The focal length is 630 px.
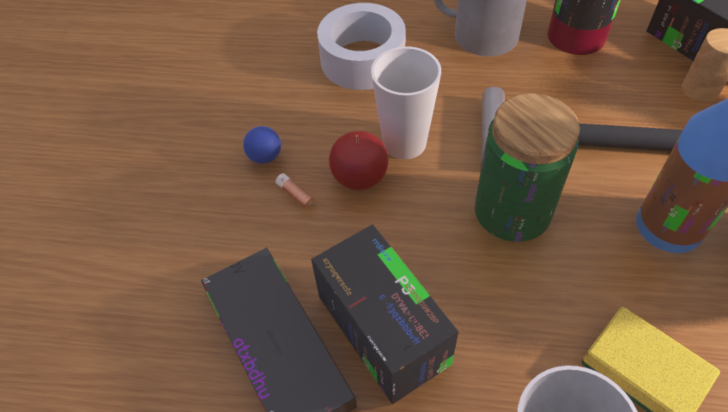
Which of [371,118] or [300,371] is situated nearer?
[300,371]

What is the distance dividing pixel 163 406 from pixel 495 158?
37.5cm

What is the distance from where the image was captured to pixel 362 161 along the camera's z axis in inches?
25.66

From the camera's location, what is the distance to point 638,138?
2.282 feet

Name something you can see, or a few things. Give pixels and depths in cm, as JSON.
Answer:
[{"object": "sponge", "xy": [650, 366], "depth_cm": 54.1}, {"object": "cup", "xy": [405, 108], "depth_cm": 64.0}, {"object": "ball", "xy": [262, 144], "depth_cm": 69.2}]

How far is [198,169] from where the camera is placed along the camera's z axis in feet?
2.374

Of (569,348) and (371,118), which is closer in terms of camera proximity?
(569,348)

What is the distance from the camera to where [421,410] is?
55.4cm

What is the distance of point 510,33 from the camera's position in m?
0.792

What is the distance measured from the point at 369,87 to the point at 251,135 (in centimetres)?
17.4

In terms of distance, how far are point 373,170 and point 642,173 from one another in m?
0.301

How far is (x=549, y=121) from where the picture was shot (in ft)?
1.824

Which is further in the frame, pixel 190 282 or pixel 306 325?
pixel 190 282

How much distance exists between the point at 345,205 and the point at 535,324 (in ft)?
0.765

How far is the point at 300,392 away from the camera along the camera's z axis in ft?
1.773

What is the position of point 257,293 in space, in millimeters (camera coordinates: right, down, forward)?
(-101, 83, 598)

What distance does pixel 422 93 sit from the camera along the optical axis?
2.051 ft

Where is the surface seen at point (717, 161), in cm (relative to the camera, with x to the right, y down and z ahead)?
(29.6, -3.7, 52.5)
